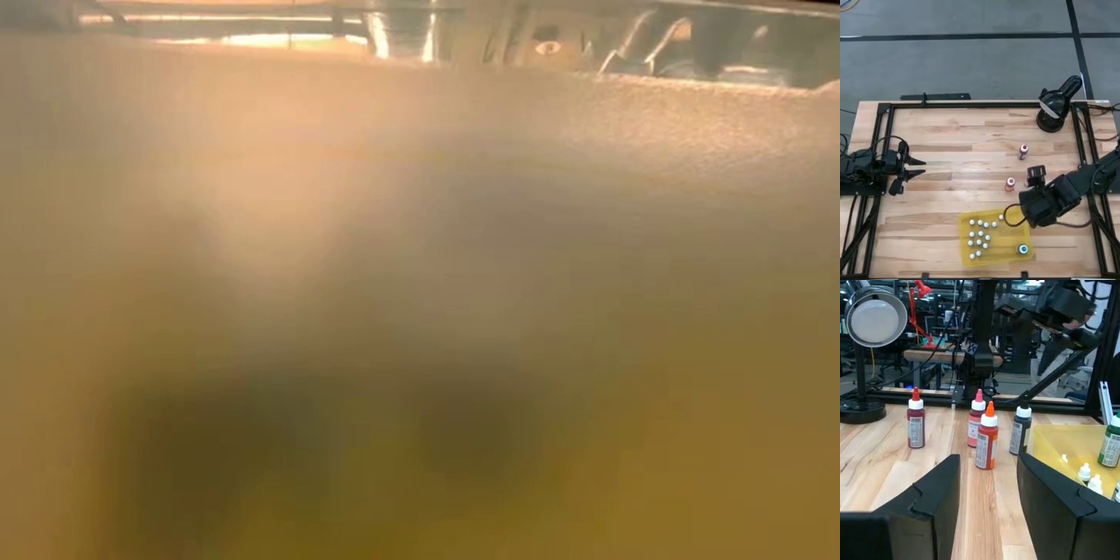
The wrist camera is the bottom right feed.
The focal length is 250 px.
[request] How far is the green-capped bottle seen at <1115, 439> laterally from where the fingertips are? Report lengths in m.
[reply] 0.260 metres right.
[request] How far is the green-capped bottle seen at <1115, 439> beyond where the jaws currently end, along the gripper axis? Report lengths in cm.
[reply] Approximately 32.7 centimetres.
